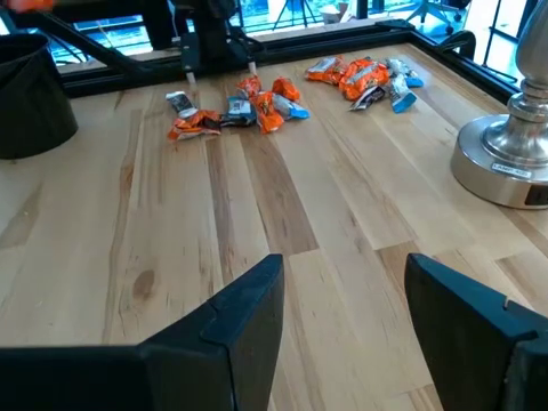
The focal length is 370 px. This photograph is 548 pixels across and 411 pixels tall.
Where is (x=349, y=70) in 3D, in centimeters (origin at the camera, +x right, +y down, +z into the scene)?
(11.9, -21.0, 56.3)

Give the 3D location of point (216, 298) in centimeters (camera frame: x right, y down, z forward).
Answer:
(-1.2, 1.9, 7.8)

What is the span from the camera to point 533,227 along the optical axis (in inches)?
12.29

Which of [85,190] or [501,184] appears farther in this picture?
[85,190]

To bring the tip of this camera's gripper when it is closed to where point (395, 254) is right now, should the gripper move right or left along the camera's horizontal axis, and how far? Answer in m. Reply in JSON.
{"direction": "right", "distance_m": 0.084}

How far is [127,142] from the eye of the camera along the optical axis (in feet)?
1.71

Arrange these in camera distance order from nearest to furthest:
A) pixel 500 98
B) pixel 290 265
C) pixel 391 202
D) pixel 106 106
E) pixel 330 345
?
1. pixel 330 345
2. pixel 290 265
3. pixel 391 202
4. pixel 500 98
5. pixel 106 106

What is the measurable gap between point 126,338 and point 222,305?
9.93 inches

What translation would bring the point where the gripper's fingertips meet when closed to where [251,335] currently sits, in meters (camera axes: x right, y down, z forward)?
(-0.027, 0.006, -0.036)

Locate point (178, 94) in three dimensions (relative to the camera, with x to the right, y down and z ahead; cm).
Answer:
(-14.3, -17.1, 58.5)

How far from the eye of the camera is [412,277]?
96mm

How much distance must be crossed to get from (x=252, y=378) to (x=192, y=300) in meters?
0.25

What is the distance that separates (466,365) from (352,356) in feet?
0.65

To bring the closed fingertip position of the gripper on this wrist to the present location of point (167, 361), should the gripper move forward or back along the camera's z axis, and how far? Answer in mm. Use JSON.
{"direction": "back", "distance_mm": 66}

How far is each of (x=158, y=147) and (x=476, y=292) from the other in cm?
47.4

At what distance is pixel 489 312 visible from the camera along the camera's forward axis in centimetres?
6.5

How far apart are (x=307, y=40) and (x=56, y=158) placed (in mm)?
477

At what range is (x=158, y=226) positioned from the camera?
38.2cm

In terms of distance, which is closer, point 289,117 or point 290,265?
point 290,265

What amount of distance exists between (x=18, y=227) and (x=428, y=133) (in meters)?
0.47

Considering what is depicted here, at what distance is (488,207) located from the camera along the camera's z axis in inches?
13.38

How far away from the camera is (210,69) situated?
25.96 inches

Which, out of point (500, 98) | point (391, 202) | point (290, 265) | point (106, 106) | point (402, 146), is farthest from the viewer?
point (106, 106)

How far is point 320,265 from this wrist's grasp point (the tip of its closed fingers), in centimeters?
21.2

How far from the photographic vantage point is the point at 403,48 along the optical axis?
670 mm

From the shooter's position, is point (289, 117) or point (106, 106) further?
point (106, 106)

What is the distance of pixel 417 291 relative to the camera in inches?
3.59
